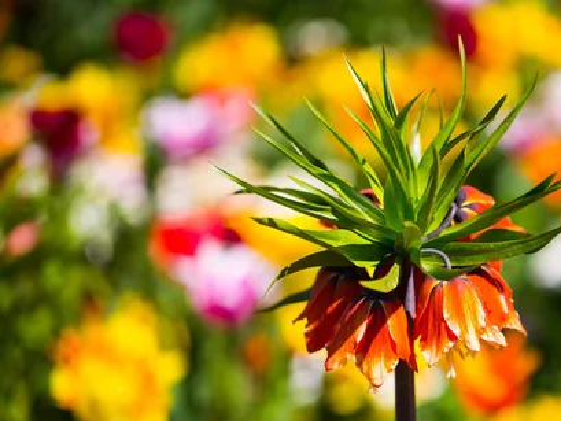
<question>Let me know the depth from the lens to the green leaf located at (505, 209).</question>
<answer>I'd say 29.2 inches.</answer>
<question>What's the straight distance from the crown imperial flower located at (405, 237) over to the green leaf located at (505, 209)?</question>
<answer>Straight line: 2.0 inches.</answer>
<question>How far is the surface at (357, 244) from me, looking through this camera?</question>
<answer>It's roughly 30.1 inches from the lens.</answer>
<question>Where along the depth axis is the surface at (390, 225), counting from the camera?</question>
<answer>The depth is 30.6 inches.</answer>
